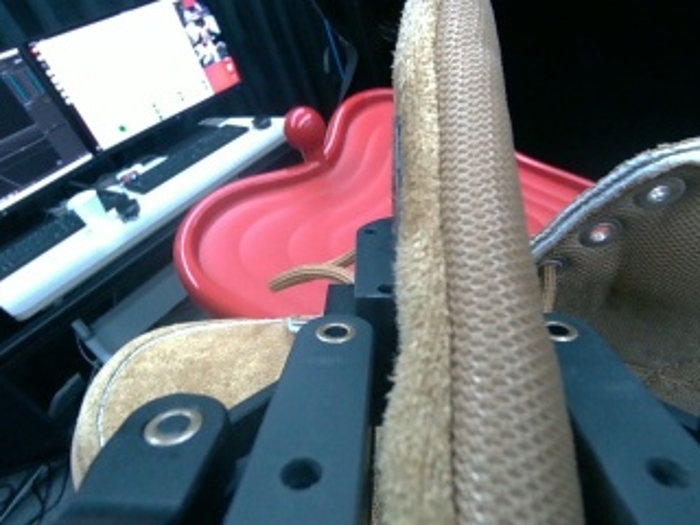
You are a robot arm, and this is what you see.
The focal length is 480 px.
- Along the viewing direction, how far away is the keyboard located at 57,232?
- Estimated at 138.0 centimeters.
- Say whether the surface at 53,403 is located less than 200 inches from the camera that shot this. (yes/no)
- Yes.
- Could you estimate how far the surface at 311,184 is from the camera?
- 37.9 centimeters or so.
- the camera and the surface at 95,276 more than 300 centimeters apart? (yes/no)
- No.
